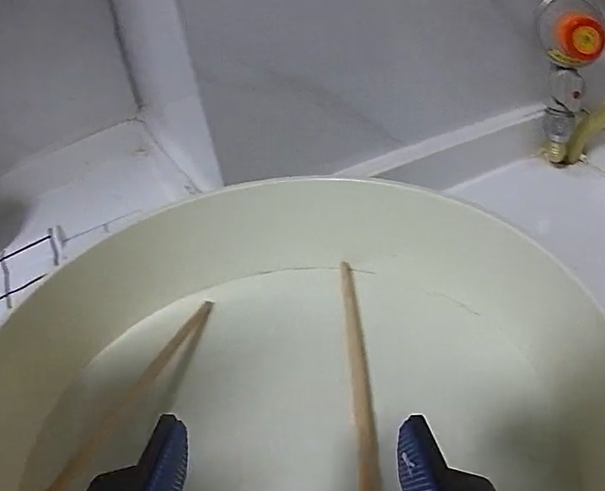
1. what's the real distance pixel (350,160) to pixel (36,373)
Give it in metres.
0.242 m
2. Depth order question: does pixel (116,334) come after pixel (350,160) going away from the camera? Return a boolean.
false
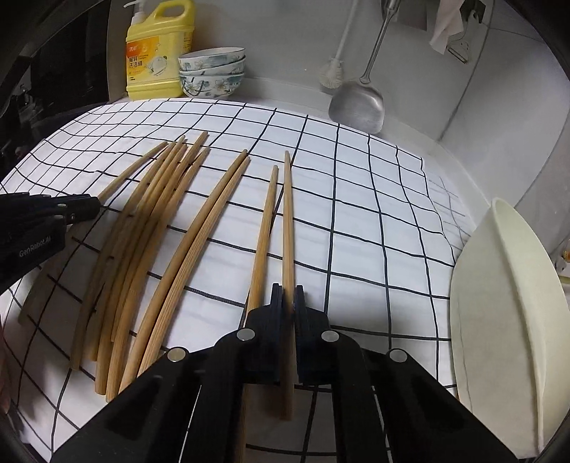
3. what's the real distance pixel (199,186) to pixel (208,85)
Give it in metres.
0.226 m
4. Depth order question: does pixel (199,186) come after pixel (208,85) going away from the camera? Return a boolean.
false
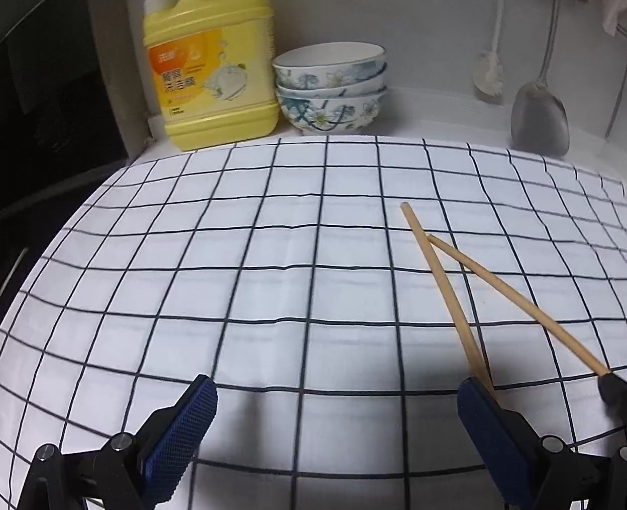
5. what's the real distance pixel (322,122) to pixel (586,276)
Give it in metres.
0.273 m
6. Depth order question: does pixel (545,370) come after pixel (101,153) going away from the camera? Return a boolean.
false
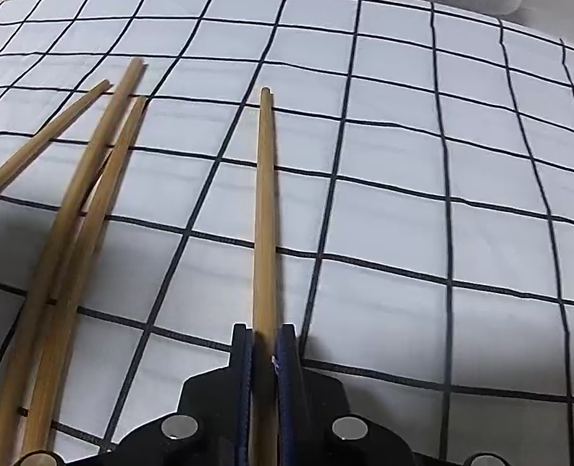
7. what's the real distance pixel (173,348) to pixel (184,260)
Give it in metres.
0.032 m
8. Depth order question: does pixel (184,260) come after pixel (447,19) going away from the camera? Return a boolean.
false
